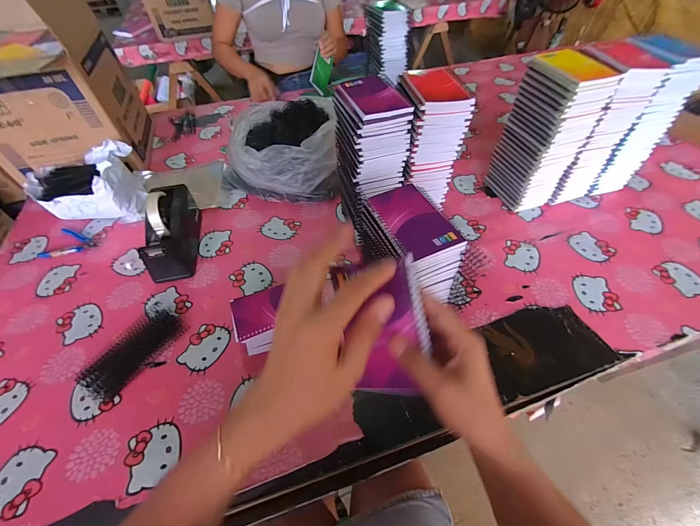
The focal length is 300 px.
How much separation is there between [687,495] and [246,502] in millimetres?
1703

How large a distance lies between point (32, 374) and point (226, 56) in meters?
1.16

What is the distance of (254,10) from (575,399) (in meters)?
1.99

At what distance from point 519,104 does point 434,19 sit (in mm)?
2010

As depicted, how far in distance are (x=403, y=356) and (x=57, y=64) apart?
0.89m

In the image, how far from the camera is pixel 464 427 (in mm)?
244

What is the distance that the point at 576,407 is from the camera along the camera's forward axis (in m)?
1.28

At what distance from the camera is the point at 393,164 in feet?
1.74

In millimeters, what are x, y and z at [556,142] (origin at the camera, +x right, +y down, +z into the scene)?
(396, -232, 584)

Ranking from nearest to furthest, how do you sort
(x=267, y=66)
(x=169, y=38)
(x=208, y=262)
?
(x=208, y=262)
(x=267, y=66)
(x=169, y=38)

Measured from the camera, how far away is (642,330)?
0.53 m

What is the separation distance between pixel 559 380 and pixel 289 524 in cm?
52.6

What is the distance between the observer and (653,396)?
131.0 cm

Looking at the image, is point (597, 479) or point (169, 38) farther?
point (169, 38)

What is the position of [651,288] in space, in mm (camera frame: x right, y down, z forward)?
(581, 50, 586)

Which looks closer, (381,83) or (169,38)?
(381,83)

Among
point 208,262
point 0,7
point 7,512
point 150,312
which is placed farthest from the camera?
point 0,7

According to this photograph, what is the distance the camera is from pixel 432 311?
267 mm

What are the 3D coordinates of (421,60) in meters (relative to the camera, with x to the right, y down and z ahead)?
(0.575, -1.628, 2.448)

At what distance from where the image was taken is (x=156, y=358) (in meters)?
0.52

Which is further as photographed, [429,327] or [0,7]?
[0,7]

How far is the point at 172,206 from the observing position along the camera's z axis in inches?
24.90

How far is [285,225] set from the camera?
72.0 centimetres
